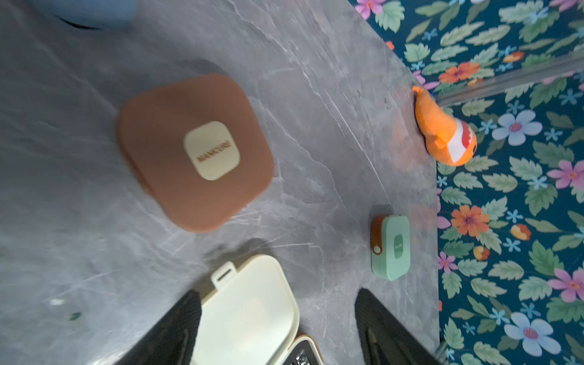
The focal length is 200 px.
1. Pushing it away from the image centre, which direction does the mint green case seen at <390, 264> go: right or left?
right
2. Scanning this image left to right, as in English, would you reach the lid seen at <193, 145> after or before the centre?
before
